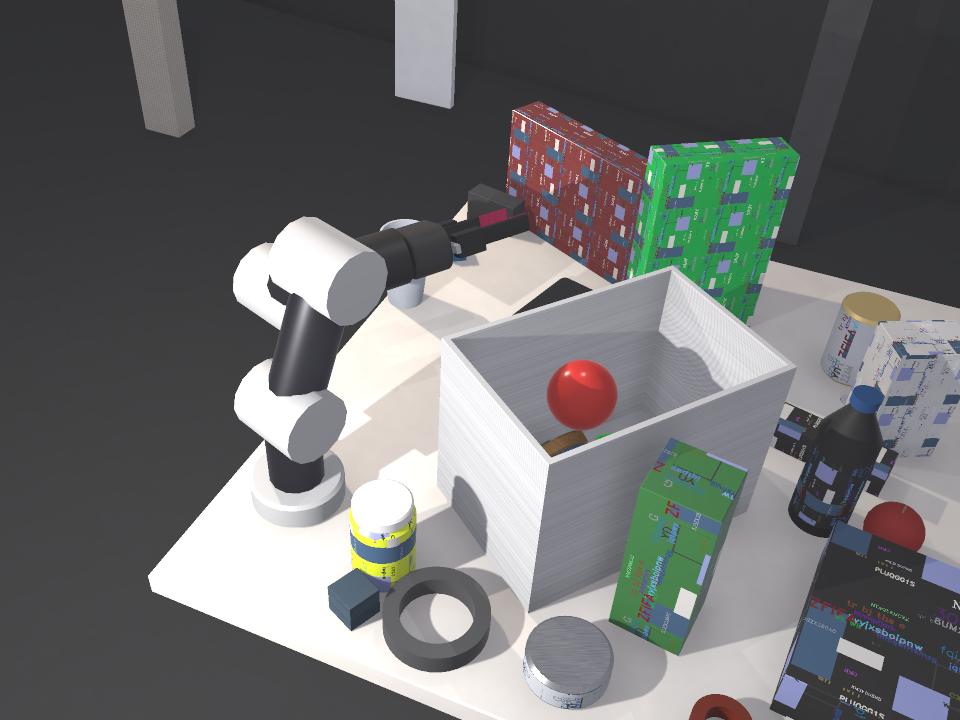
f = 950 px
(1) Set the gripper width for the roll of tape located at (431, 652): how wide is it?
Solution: Probably around 10.6 centimetres.
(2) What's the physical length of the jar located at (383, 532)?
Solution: Around 11.8 centimetres, longest side.
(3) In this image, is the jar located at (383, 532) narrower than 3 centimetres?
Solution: no
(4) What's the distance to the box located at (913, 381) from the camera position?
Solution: The depth is 110.0 centimetres.
